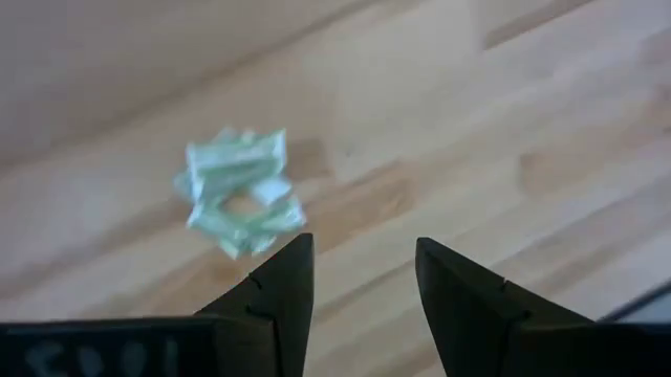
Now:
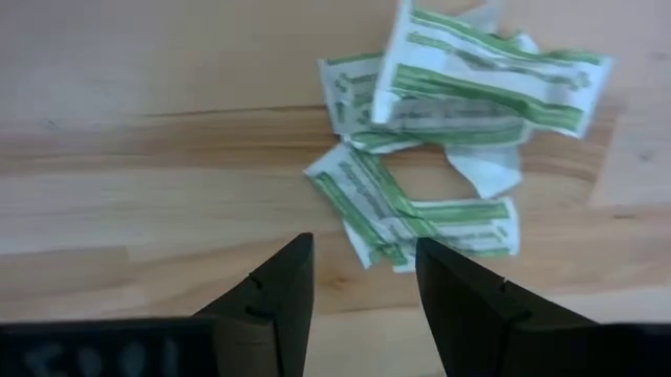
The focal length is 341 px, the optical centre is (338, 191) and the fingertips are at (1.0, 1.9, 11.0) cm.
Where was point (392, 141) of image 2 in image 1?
[216, 195]
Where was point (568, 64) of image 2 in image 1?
[267, 139]
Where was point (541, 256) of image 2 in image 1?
[326, 219]
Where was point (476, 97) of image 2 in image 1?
[240, 165]
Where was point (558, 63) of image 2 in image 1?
[263, 140]
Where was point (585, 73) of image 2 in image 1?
[275, 139]
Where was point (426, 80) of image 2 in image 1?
[214, 168]
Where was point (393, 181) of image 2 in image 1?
[229, 212]
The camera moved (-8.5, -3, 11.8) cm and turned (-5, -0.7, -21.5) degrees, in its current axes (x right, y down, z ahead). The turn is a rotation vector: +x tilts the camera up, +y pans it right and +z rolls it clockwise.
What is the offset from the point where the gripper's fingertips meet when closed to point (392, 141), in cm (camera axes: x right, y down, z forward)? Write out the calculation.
Same point in image 1: (216, 195)
Lens distortion: small
Corrected for the turn = (216, 195) rotated by (5, 0.7, 21.5) degrees = (232, 121)
Disparity in x = 232 - 392 = -160 px
Pixels from centre = 232 - 338 = -106 px
Depth = (focal length * move right - pixels from centre * move ahead) / disparity = (341 * (-8.5) - (-106) * 11.8) / (-160) = (-2898.5 - (-1250.8)) / (-160) = -1647.7 / (-160) = 10.3 cm
Right of the camera = (x - centre x) * depth / focal length = (392 - 338) * 10.3 / 341 = 1.6 cm
Down from the camera = (y - centre y) * depth / focal length = (141 - 191) * 10.3 / 341 = -1.5 cm
Offset = (right, down, depth) - fingertips = (1.6, -1.5, 10.3) - (1.0, 1.9, 11.0) = (0.6, -3.4, -0.7) cm
Between the fingers? no
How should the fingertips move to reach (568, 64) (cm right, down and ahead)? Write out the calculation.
Same point in image 1: (267, 139)
Lens distortion: small
Corrected for the turn = (267, 139) rotated by (5, 0.7, 21.5) degrees = (300, 87)
Disparity in x = 300 - 568 = -268 px
Pixels from centre = 300 - 338 = -38 px
Depth = (focal length * move right - pixels from centre * move ahead) / disparity = (341 * (-8.5) - (-38) * 11.8) / (-268) = (-2898.5 - (-448.4)) / (-268) = -2450.1 / (-268) = 9.1 cm
Right of the camera: about 6.3 cm
Down from the camera: about -3.5 cm
Offset = (right, down, depth) - fingertips = (6.3, -3.5, 9.1) - (1.0, 1.9, 11.0) = (5.3, -5.4, -1.9) cm
Between the fingers? no
